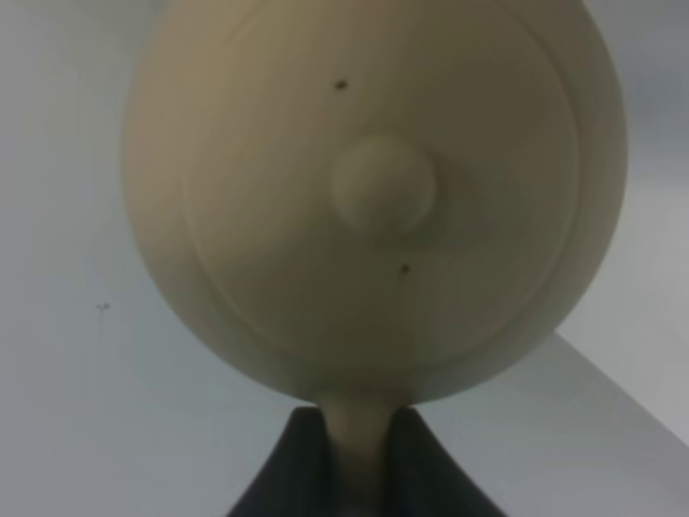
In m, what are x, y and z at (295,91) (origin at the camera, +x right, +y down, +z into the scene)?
(-0.007, -0.023, 0.092)

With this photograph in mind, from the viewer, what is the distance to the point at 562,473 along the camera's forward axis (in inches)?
11.18

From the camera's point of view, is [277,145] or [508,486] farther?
[508,486]

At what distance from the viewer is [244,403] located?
261mm

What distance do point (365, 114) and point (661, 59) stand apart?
0.379 feet

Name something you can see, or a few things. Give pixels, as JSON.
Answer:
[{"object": "brown teapot", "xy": [371, 193]}]

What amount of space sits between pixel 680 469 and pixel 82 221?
0.269 metres

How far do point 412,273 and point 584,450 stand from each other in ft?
0.722

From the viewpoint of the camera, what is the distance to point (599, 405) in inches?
10.89

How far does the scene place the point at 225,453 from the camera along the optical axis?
0.873 ft

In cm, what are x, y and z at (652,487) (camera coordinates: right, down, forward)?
(13.6, 10.1, 29.0)

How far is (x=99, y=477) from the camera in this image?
0.865ft

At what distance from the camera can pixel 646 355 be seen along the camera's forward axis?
26.8cm

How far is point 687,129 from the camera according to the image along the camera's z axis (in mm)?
184

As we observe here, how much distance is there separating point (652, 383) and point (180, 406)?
0.195 meters

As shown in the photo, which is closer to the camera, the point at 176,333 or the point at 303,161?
the point at 303,161

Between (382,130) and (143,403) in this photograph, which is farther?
(143,403)

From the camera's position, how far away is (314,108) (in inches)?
3.62
